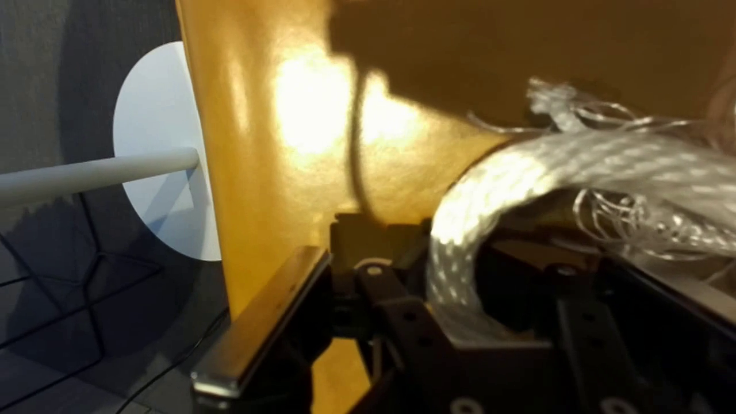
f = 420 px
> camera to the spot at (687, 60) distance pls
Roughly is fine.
~5 in
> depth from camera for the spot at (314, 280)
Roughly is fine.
~5 in
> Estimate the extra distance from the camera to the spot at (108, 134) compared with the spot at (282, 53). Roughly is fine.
~44 in
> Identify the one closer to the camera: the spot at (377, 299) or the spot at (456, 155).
the spot at (377, 299)
